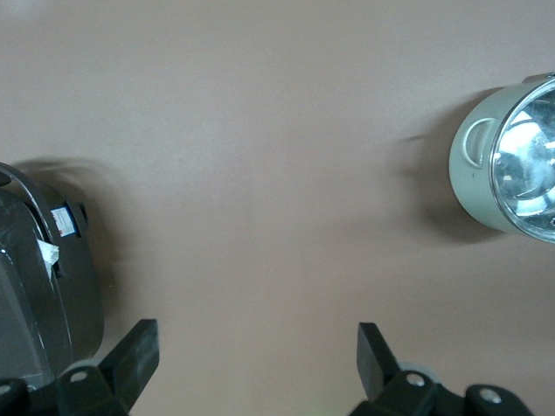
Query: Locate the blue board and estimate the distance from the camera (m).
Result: There isn't a blue board in this view.
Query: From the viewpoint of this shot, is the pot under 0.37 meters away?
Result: no
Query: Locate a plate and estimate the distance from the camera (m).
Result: I can't tell, because I don't see any plate.
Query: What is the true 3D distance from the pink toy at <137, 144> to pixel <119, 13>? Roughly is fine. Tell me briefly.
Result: No pink toy in view, so I can't say.
